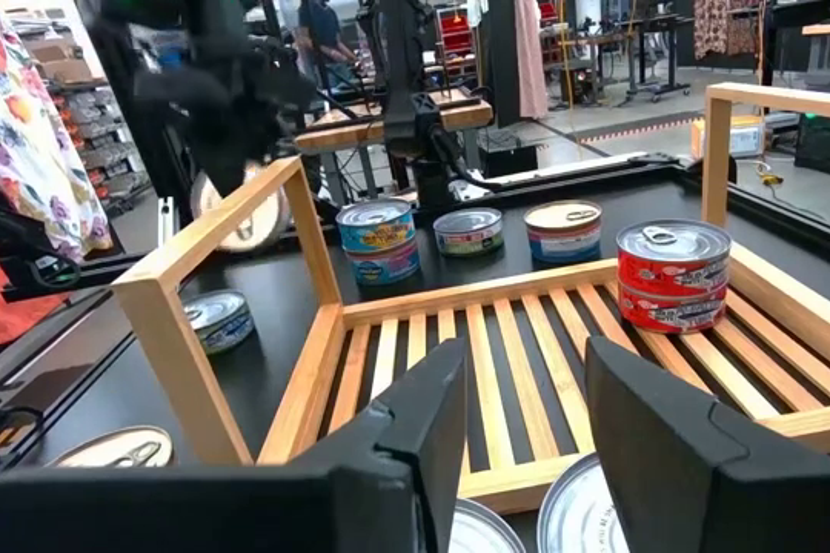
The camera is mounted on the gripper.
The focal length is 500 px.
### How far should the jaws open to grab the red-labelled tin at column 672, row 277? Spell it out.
eight centimetres

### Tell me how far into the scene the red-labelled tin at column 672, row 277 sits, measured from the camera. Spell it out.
thirty-eight centimetres

